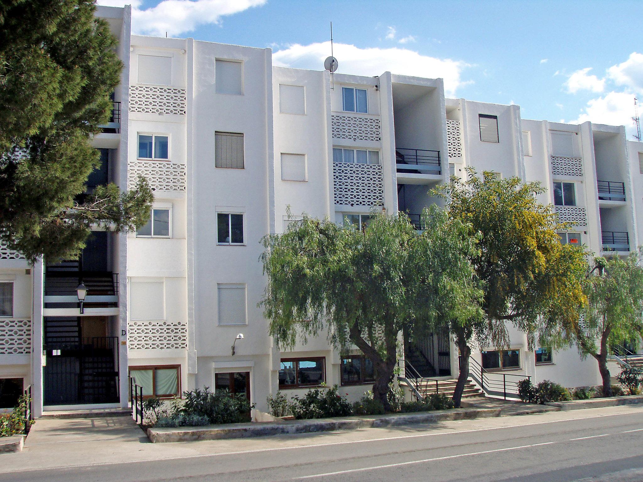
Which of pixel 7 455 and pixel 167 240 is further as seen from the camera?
pixel 167 240

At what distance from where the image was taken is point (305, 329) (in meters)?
20.1

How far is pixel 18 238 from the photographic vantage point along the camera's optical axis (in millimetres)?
13969

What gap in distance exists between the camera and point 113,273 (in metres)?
22.6

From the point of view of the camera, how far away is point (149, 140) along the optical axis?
2255 cm

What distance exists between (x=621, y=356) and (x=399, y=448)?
22.1m

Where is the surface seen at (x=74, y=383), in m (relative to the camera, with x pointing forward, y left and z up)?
(21.20, 8.52, -4.93)

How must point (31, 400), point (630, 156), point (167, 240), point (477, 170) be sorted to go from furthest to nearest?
point (630, 156)
point (477, 170)
point (167, 240)
point (31, 400)

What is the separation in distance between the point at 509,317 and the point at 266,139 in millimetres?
11067

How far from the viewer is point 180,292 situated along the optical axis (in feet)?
71.5

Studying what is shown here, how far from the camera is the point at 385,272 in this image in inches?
707

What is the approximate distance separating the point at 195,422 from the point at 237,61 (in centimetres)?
1429

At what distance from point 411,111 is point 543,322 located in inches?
473

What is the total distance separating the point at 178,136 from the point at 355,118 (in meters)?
7.64

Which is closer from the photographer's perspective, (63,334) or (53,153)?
(53,153)

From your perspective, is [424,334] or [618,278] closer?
[424,334]

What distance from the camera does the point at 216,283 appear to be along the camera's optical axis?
73.5ft

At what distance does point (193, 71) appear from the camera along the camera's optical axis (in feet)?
75.8

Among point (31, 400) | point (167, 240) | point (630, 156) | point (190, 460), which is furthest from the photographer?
point (630, 156)

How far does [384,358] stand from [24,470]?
35.3 feet

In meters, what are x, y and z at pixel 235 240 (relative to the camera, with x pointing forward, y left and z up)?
(23.05, 3.22, 0.02)

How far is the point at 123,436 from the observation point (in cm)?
1532

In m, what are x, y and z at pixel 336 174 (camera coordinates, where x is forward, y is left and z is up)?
(25.05, -0.61, 2.73)
